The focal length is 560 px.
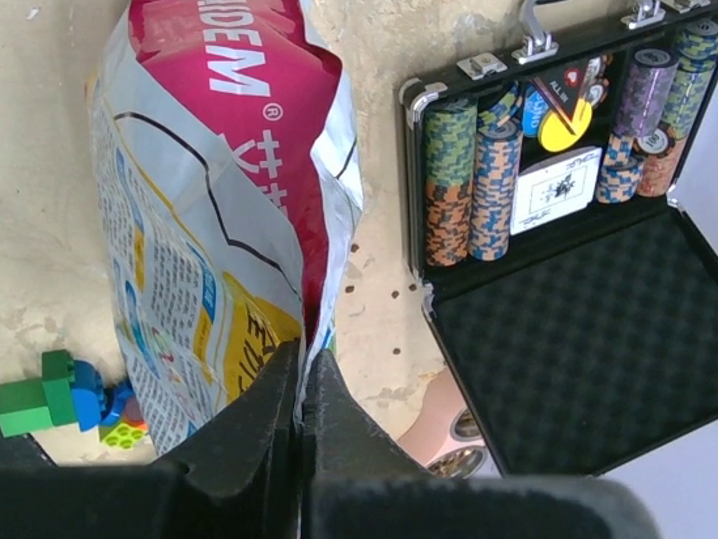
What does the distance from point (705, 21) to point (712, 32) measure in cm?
1.0

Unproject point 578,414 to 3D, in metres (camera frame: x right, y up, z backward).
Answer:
(0.201, -0.132, -0.523)

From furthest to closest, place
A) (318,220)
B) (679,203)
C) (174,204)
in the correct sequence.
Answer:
(679,203) → (174,204) → (318,220)

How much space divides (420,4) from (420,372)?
0.46 meters

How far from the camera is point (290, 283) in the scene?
0.15m

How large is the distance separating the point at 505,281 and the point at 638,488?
53.1 cm

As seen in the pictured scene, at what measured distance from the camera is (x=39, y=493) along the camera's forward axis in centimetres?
3.2

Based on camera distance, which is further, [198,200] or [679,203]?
[679,203]

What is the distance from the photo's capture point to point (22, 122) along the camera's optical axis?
1.082 feet

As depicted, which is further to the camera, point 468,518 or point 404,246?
point 404,246

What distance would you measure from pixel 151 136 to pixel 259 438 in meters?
0.13

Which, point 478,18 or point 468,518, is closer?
point 468,518

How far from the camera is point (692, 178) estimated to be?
0.63 meters

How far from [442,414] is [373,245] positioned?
33.2 centimetres

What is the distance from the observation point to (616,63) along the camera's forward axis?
46.8 cm

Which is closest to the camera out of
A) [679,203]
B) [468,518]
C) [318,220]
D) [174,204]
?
[468,518]

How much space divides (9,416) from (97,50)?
1.018ft

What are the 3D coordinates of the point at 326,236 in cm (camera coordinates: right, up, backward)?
(-0.9, 0.9, -14.7)

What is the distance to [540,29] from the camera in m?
0.40

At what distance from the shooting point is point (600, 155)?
526mm

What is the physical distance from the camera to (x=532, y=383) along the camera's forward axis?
0.53 metres

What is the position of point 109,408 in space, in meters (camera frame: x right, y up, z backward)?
(-0.226, -0.126, -0.498)

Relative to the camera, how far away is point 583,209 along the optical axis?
57.1 cm
